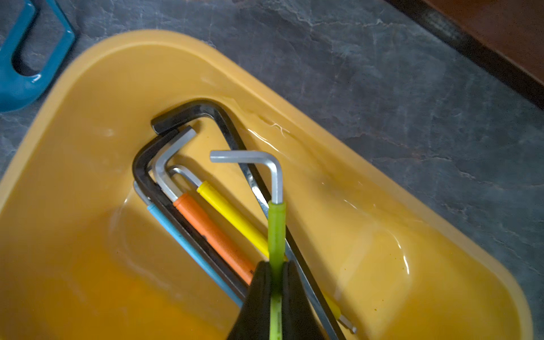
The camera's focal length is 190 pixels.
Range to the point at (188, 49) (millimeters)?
76 mm
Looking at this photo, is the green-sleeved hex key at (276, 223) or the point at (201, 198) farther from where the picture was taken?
the point at (201, 198)
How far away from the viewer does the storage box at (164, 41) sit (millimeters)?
76 mm
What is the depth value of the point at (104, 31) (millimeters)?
139 mm
